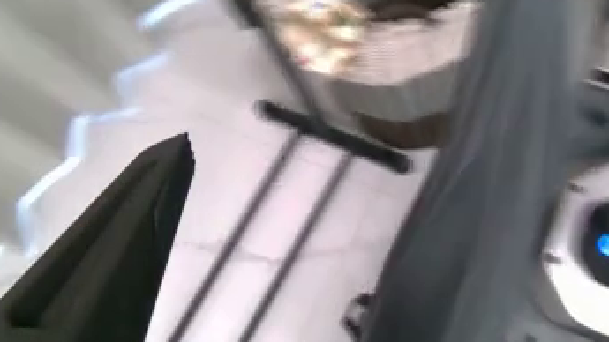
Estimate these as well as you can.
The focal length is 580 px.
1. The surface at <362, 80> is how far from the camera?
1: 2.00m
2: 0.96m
2: 0.96m
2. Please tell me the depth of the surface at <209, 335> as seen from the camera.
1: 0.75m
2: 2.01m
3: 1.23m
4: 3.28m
3: 1.23m
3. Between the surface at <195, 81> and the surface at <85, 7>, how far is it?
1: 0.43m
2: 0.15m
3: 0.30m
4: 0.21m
3: 0.30m
